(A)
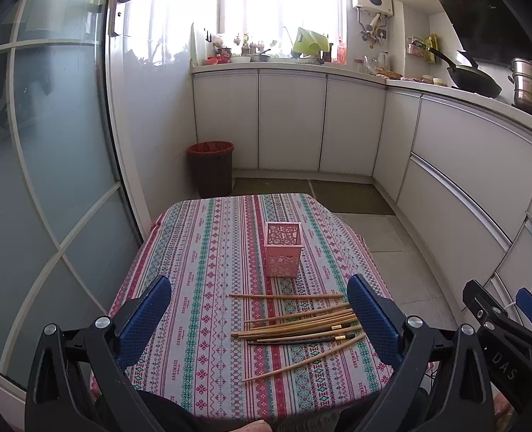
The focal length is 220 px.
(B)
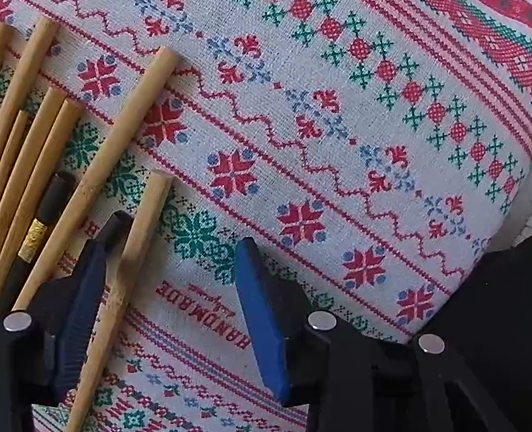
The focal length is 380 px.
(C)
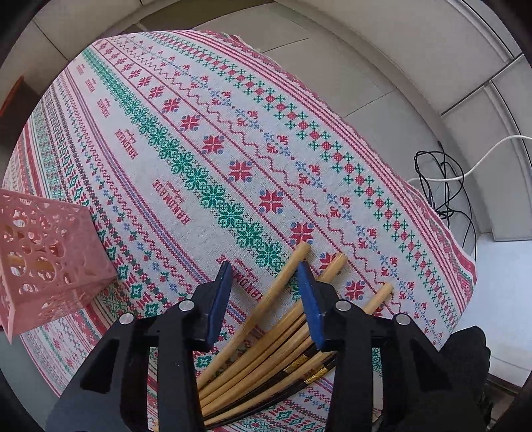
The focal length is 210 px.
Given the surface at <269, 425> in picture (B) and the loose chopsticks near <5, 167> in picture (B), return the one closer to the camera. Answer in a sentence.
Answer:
Depth-wise, of the surface at <269, 425> in picture (B) and the loose chopsticks near <5, 167> in picture (B), the nearer is the loose chopsticks near <5, 167> in picture (B).
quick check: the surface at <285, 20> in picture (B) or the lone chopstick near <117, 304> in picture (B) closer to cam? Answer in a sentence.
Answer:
For the surface at <285, 20> in picture (B) versus the lone chopstick near <117, 304> in picture (B), closer to the camera is the surface at <285, 20> in picture (B).
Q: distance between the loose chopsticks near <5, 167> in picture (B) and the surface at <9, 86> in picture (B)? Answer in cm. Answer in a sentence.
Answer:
The estimated distance from the surface at <9, 86> in picture (B) to the loose chopsticks near <5, 167> in picture (B) is 3.2 cm.
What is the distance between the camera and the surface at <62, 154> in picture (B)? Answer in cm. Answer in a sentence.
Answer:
The camera is separated from the surface at <62, 154> in picture (B) by 12.1 cm.
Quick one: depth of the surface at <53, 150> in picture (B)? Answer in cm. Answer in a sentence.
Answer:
The camera is separated from the surface at <53, 150> in picture (B) by 11.6 cm.
